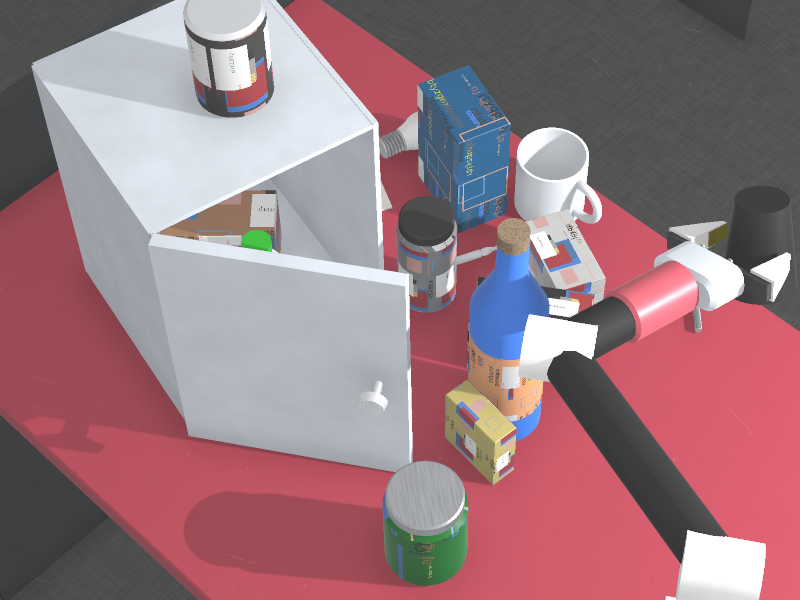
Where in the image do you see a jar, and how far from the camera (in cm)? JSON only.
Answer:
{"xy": [428, 252], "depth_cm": 182.7}

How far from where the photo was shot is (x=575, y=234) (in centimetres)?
188.6

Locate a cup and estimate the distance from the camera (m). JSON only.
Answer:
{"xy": [762, 236], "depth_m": 1.591}

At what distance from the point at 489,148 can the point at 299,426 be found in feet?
1.21

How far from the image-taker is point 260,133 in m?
1.65

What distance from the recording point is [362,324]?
62.99 inches

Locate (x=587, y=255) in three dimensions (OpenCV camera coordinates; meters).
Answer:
(0.197, -0.047, 1.869)

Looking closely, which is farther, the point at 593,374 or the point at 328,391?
the point at 328,391

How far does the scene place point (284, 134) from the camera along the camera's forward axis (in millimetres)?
1644

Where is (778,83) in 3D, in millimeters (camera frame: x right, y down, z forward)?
(660, -377, 3098)

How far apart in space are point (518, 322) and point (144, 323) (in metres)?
0.39

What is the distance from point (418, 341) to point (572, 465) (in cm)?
21.9

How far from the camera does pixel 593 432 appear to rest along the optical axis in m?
1.44

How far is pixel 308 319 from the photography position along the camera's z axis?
63.45 inches

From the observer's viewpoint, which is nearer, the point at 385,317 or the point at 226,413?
the point at 385,317

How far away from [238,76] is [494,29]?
1.64 meters

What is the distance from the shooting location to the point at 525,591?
1.72 meters

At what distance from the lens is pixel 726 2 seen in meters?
3.13

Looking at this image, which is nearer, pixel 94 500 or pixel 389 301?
pixel 389 301
